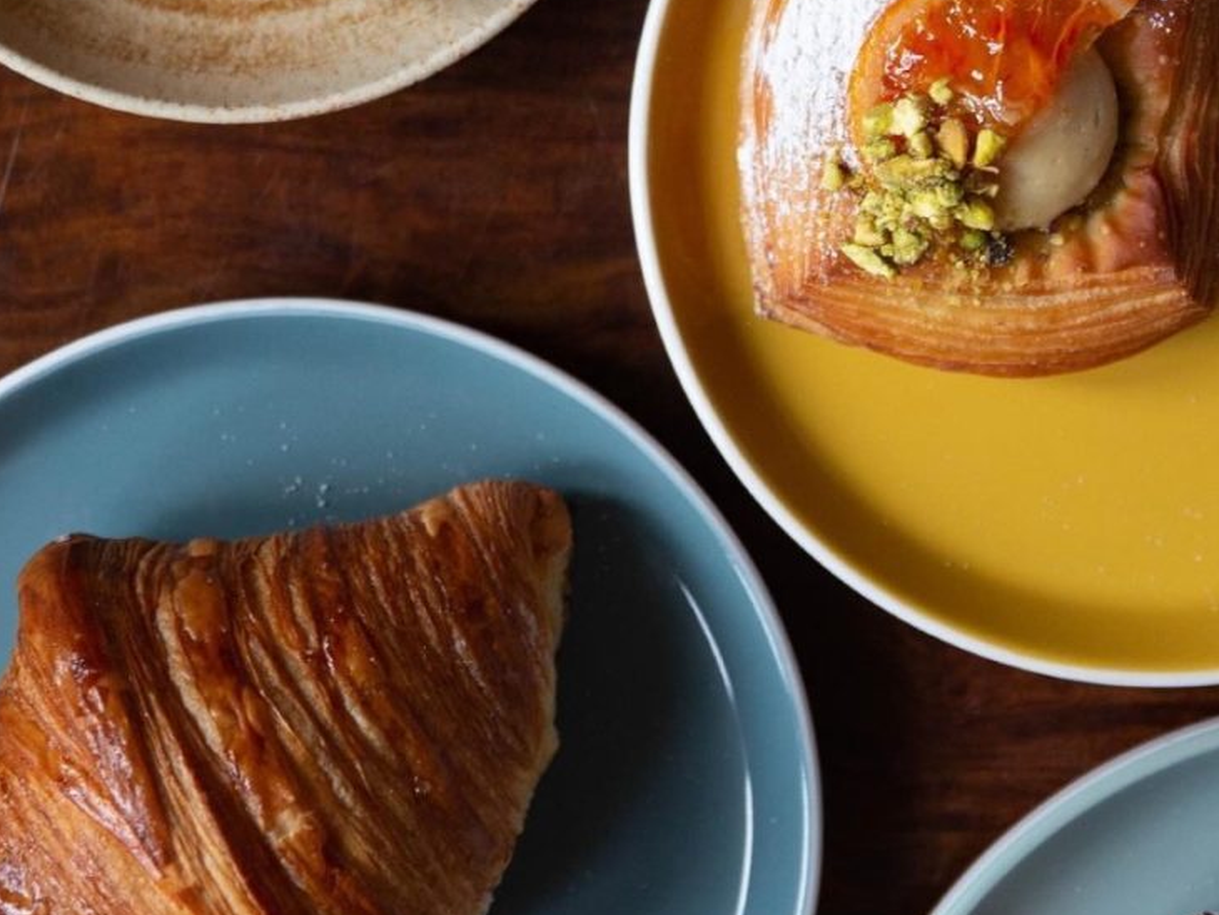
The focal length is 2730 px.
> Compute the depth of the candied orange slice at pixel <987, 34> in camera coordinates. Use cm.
44.0 centimetres
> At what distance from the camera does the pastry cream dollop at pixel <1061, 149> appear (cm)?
44.6 centimetres
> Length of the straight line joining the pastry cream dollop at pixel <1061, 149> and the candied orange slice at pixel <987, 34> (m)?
0.022 metres
